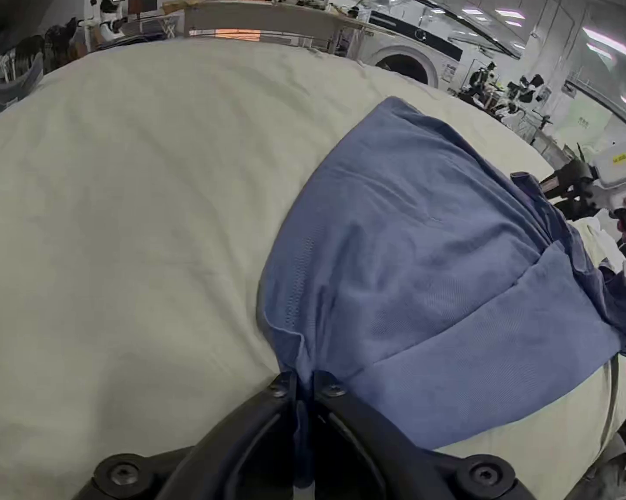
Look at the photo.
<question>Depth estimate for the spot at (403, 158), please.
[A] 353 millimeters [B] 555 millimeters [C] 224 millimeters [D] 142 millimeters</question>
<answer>[C] 224 millimeters</answer>
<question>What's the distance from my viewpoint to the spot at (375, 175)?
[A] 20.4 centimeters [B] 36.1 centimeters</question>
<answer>[A] 20.4 centimeters</answer>
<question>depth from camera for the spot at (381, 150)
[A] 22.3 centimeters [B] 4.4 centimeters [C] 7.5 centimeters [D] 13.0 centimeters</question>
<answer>[A] 22.3 centimeters</answer>
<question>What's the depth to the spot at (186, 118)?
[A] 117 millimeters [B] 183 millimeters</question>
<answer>[B] 183 millimeters</answer>
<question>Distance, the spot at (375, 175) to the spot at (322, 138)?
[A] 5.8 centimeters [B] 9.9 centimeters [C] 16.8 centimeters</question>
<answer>[A] 5.8 centimeters</answer>
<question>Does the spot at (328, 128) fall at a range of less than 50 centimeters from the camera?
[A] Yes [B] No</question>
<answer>[A] Yes</answer>
